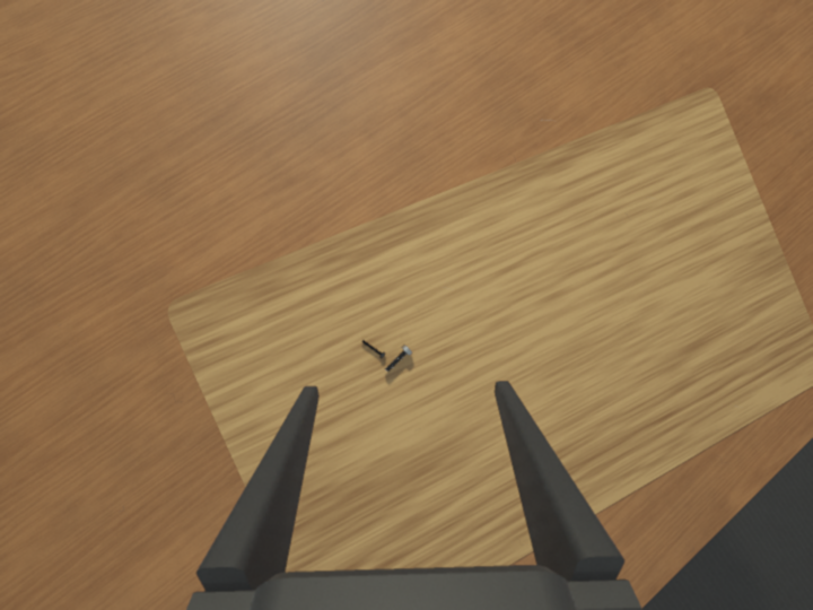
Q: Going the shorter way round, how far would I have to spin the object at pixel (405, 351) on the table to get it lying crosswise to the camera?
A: about 44°
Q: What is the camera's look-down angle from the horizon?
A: about 81°
